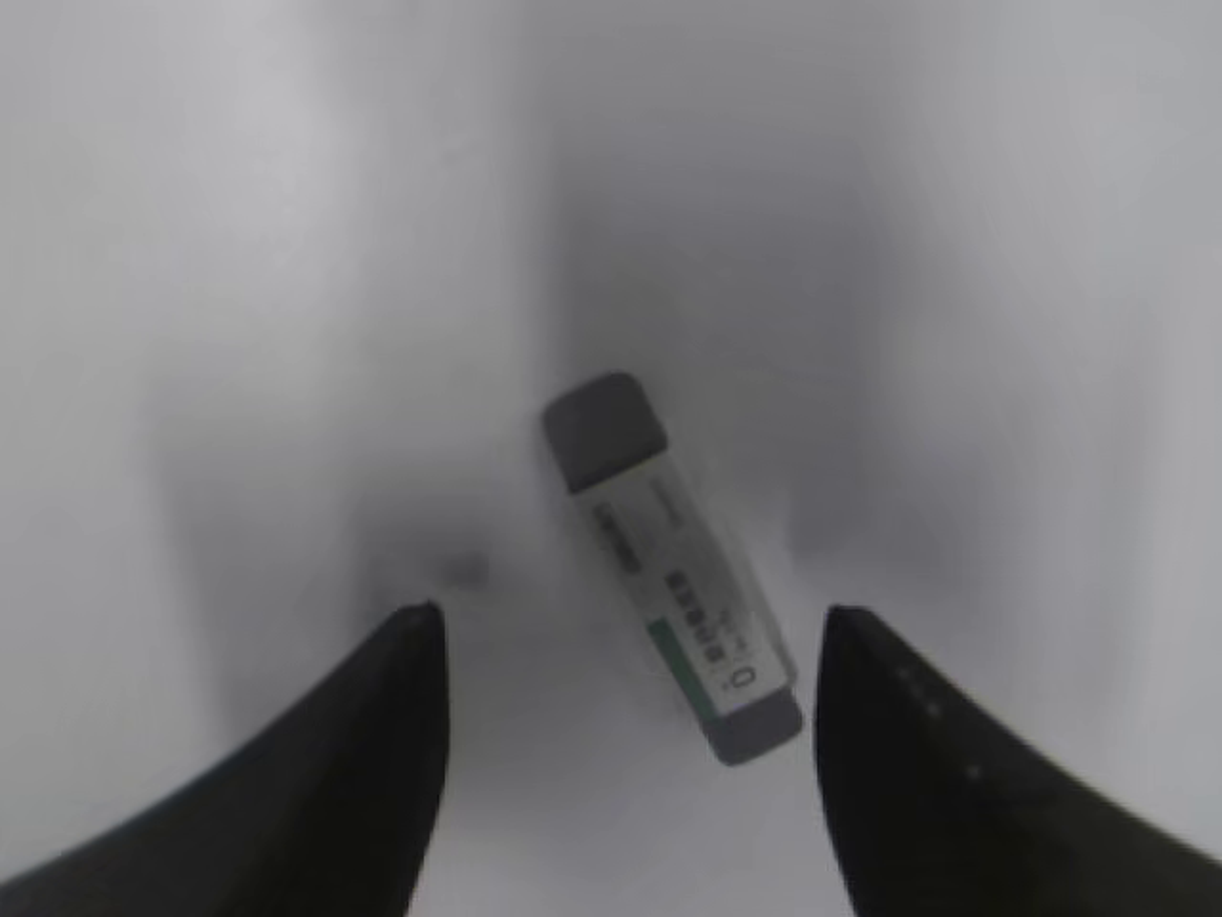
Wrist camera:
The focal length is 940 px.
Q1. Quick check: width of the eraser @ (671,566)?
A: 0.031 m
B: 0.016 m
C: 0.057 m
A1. B: 0.016 m

